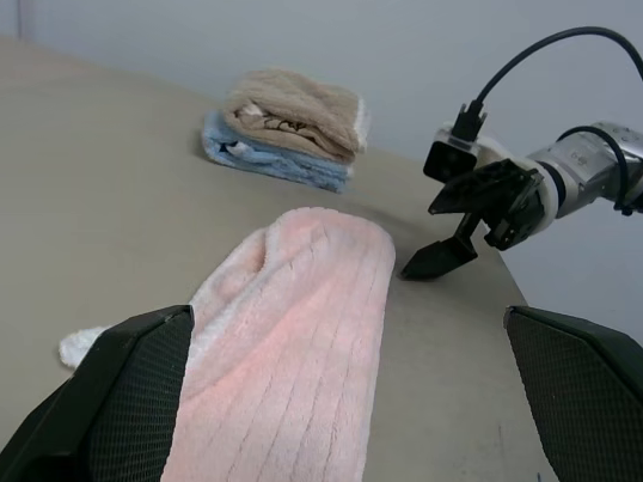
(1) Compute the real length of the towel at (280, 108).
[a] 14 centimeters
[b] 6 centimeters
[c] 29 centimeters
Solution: a
